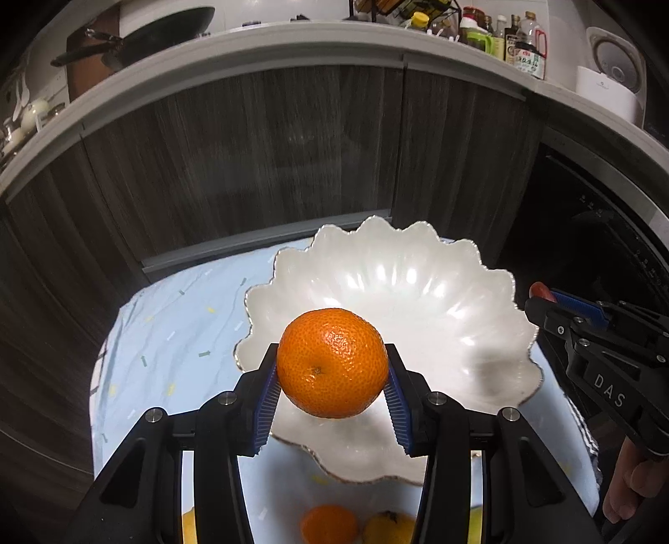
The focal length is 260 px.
how far is it the light blue cloth seen at x=167, y=326 to the point at x=336, y=331
28.7 centimeters.
What depth does the camera see the light blue cloth seen at x=167, y=326 at?
28.1 centimeters.
Can you measure the orange mandarin seen at x=332, y=362 to the white scalloped bowl seen at x=418, y=284?
23.8 centimeters.
The red fruit seen at x=539, y=289 to the point at x=361, y=501, how far?
21.7 centimeters.
Give the depth of the red fruit seen at x=539, y=289 relative to the camera.
13.7 centimeters.
Could you estimate how far the point at x=141, y=269 is from the camera?
47.0 centimeters.
Quick one: depth of the orange mandarin seen at x=332, y=362?
8.7 centimeters.
What's the depth to the white scalloped bowl seen at x=418, y=284?
30.0 centimeters.
